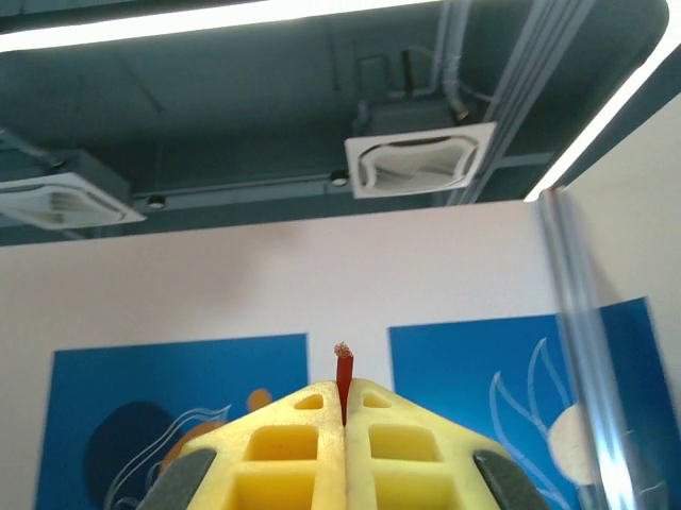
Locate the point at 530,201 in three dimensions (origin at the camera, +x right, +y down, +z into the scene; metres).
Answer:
(0.310, -0.087, 0.672)

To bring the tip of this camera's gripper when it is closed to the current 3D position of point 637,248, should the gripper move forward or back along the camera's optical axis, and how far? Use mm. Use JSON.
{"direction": "forward", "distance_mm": 394}

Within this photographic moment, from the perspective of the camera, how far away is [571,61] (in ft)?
8.680

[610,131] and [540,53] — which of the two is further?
[610,131]

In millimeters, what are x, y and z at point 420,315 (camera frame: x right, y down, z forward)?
(126, 92, 638)

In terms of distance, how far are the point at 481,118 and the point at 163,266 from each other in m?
2.627

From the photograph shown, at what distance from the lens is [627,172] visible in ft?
1.632

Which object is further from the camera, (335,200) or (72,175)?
(335,200)

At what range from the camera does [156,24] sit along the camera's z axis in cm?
154.1

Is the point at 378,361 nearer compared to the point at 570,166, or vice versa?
the point at 378,361

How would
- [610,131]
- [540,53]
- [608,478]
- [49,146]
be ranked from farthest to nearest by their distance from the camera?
1. [49,146]
2. [610,131]
3. [540,53]
4. [608,478]

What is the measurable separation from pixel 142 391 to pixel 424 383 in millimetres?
430

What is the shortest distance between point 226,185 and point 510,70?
2.285 meters

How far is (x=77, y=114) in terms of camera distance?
3118 mm

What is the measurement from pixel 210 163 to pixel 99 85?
0.959 m

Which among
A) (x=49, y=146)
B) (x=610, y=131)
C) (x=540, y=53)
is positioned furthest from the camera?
(x=49, y=146)

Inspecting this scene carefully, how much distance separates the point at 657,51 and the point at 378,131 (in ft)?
4.647

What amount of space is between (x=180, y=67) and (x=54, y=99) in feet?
3.151

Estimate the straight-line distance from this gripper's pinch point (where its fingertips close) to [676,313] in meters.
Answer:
0.496

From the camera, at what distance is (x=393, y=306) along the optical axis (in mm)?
645

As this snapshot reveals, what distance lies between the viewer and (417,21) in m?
2.642

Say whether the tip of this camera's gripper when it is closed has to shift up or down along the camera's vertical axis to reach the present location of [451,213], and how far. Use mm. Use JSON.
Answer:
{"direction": "up", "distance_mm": 102}

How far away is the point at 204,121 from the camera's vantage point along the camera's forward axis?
11.045ft

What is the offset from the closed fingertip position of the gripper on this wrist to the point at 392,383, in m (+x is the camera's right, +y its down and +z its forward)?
(0.078, 0.155, 0.520)

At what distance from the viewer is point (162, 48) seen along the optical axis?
2.723 meters

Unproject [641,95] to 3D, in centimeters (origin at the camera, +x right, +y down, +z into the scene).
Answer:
(178.3, -94.3, 243.8)

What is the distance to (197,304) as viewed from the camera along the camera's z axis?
67.1 centimetres
